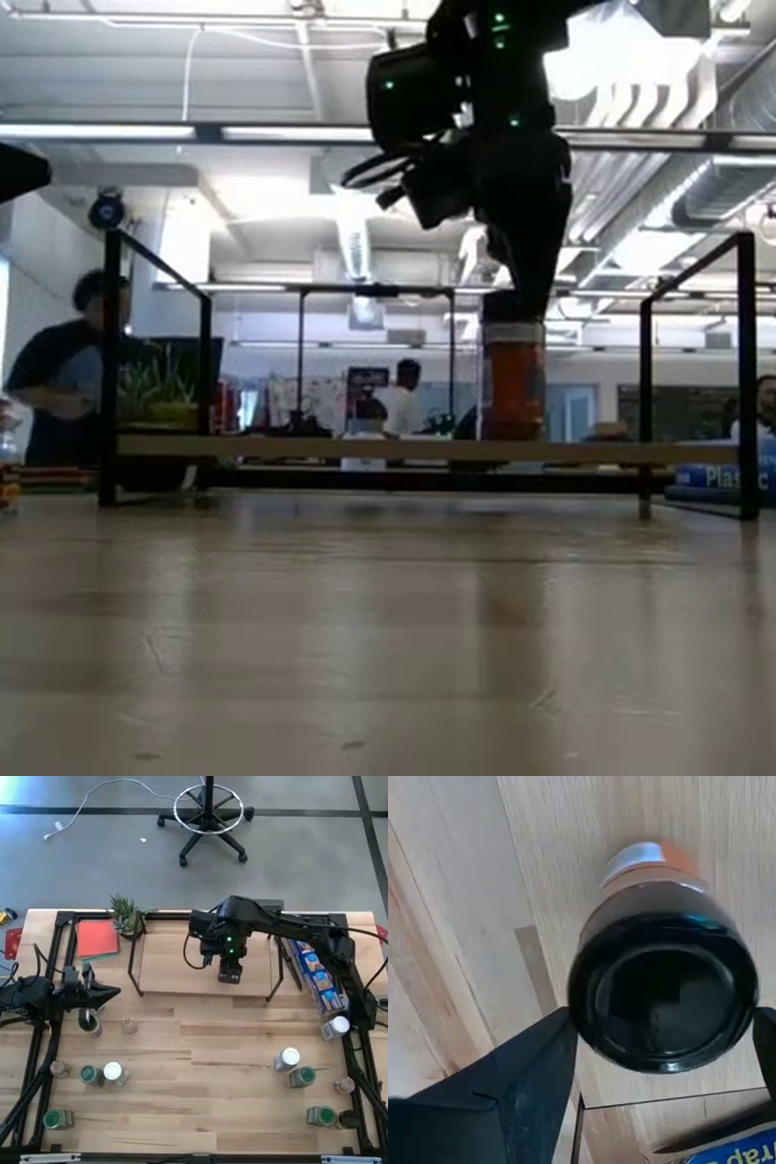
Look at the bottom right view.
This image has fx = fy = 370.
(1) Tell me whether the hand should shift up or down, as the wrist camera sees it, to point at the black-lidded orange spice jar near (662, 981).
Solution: up
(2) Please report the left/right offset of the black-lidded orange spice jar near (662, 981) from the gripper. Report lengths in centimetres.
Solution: left: 0.3
